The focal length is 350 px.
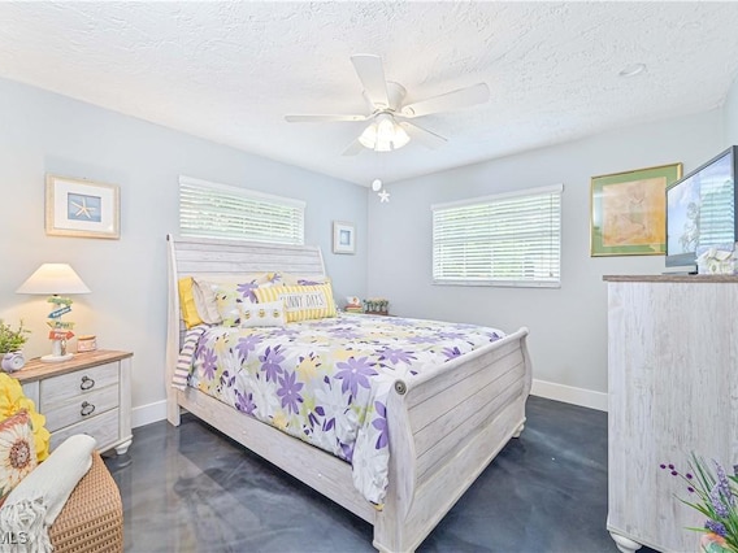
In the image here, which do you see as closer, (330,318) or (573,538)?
(573,538)

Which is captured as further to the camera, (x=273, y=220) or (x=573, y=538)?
(x=273, y=220)

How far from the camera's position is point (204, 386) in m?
2.60

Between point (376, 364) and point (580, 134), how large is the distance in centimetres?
310

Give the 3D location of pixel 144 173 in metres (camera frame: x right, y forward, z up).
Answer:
(-1.96, 2.94, 0.90)

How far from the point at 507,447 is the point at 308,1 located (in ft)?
10.2

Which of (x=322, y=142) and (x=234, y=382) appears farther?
(x=322, y=142)

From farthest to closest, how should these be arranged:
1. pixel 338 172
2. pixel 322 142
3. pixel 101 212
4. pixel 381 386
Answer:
pixel 338 172 > pixel 322 142 > pixel 101 212 > pixel 381 386

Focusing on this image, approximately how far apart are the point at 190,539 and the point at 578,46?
335cm

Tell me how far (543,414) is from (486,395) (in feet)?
4.74

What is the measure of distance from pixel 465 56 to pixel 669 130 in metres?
2.20

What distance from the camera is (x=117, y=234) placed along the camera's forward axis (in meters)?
2.74

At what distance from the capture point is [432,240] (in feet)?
15.1

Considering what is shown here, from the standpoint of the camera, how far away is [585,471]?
2337 millimetres

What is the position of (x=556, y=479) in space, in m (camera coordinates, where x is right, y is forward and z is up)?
(1.17, 2.24, -1.28)

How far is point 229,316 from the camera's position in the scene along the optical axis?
9.39ft

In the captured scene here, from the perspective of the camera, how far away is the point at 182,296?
118 inches

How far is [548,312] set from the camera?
3.70m

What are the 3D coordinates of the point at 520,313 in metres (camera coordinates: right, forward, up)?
(1.64, 3.87, -0.40)

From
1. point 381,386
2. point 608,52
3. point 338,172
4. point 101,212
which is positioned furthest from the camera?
point 338,172

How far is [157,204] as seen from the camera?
9.93ft

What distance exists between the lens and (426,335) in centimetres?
250

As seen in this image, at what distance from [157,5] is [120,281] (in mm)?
2038
